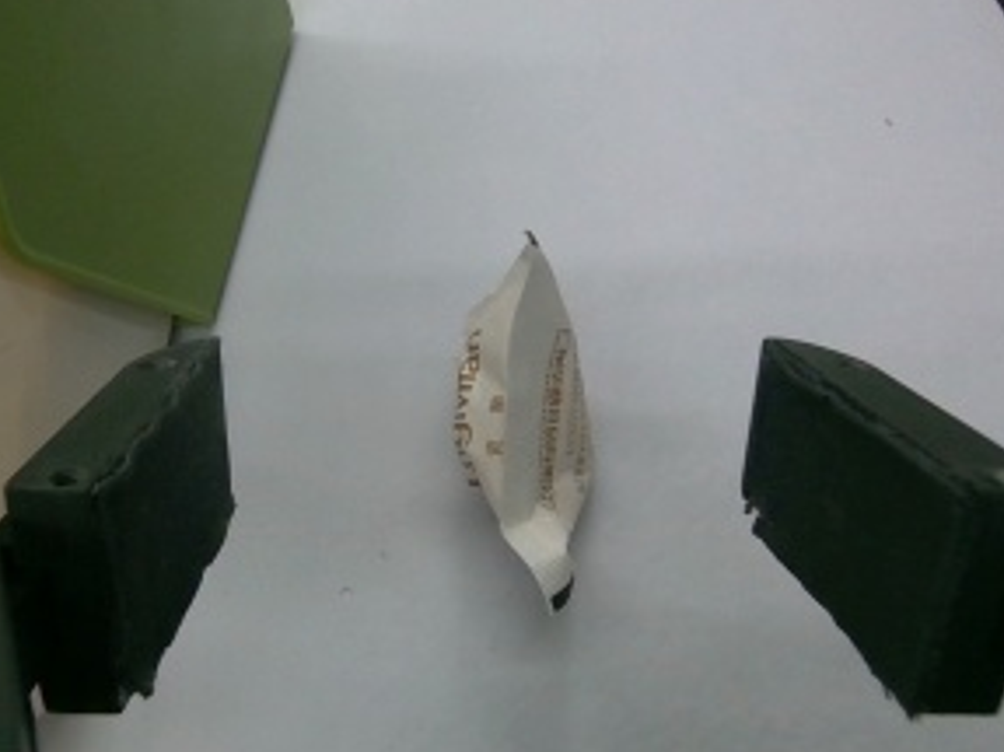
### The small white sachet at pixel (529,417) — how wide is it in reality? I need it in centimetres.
About 2.7 cm.

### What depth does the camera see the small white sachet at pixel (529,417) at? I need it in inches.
About 5.3 in.

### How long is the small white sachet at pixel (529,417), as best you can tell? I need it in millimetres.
About 54 mm.

